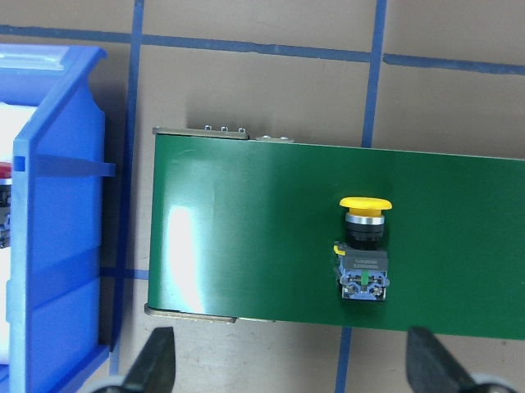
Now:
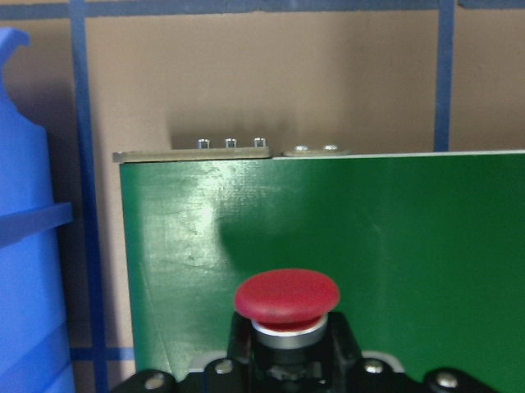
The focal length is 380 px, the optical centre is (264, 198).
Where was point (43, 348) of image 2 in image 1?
[86, 256]
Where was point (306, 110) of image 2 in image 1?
[278, 118]
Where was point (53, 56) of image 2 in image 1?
[117, 67]
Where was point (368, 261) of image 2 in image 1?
[300, 209]
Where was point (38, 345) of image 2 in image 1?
[83, 252]
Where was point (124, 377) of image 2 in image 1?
[135, 290]
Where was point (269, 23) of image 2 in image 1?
[259, 60]
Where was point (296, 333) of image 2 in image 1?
moved
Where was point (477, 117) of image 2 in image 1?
[391, 134]
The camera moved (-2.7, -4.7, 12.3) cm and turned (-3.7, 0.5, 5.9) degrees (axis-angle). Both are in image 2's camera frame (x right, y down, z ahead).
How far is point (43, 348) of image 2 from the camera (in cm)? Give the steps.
Match in image 1: (86, 256)
Lens distortion: small
Without the rotation = (86, 256) rotated by (3.7, -0.5, -5.9) degrees = (89, 249)
Shift in y = 249 − 348 = -99 px
Pixels from centre = 249 − 198 = 51 px
Depth = (focal length × move down − pixels from centre × move ahead) ÷ shift = (380 × (-4.7) − 51 × 12.3) ÷ (-99) = (-1786 − 627.3) ÷ (-99) = -2413.3 ÷ (-99) = 24.4 cm
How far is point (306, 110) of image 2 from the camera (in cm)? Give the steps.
Match in image 1: (278, 118)
Lens distortion: small
Without the rotation = (278, 118) rotated by (3.7, -0.5, -5.9) degrees = (265, 91)
Shift in x = 265 − 306 = -41 px
Pixels from centre = 265 − 264 = 1 px
Depth = (focal length × move right − pixels from centre × move ahead) ÷ shift = (380 × (-2.7) − 1 × 12.3) ÷ (-41) = (-1026 − 12.3) ÷ (-41) = -1038.3 ÷ (-41) = 25.3 cm
